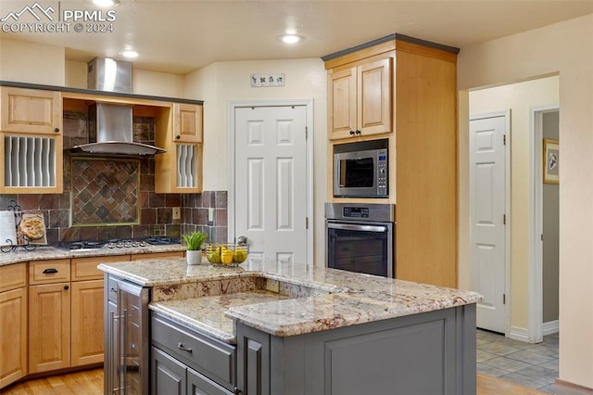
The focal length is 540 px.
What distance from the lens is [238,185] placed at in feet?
15.3

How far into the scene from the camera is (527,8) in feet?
10.9

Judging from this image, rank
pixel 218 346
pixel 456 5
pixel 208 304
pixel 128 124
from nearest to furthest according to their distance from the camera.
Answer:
pixel 218 346
pixel 208 304
pixel 456 5
pixel 128 124

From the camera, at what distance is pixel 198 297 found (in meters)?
2.67

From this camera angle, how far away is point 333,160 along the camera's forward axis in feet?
14.7

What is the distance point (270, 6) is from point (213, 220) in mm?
2041

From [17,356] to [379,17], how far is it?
11.0 feet

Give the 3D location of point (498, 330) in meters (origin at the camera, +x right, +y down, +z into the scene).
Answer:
(1.92, 1.26, 5.15)

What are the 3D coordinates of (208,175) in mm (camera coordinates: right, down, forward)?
(-789, -194, 4828)

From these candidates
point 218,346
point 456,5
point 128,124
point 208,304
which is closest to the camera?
point 218,346

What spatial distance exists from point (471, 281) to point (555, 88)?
6.48 ft

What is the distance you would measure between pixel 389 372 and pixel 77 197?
3570mm

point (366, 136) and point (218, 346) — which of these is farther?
point (366, 136)

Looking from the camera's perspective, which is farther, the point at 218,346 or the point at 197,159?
the point at 197,159

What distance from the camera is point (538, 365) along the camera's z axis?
13.9ft

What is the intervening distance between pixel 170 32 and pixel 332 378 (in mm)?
2918

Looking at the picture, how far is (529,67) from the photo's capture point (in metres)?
3.80

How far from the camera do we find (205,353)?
210 cm

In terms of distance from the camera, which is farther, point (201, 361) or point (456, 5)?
point (456, 5)

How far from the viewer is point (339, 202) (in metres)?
4.39

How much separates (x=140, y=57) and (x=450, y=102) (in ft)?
8.41

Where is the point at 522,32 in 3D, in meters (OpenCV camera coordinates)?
(1.59, -1.16, 3.82)

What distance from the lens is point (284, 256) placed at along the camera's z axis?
4.64 m
